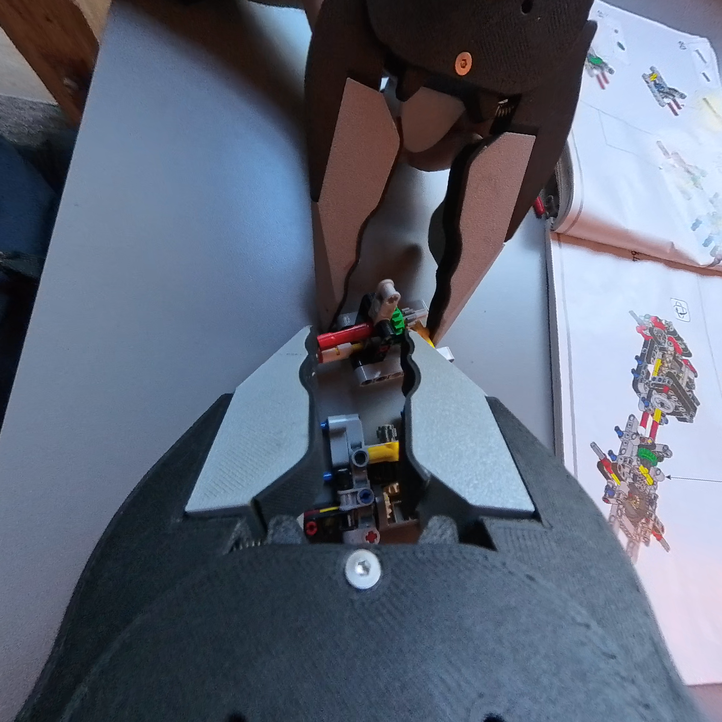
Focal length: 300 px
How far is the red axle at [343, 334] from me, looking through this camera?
14.0 centimeters.
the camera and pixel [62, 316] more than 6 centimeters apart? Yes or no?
Yes.
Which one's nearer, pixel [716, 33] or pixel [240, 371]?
Pixel [240, 371].
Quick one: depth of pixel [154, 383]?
14.6 centimeters.
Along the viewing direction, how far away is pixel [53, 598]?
12.2 centimeters.
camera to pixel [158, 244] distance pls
16.0 centimeters.
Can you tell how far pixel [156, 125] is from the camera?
17.4 centimeters.
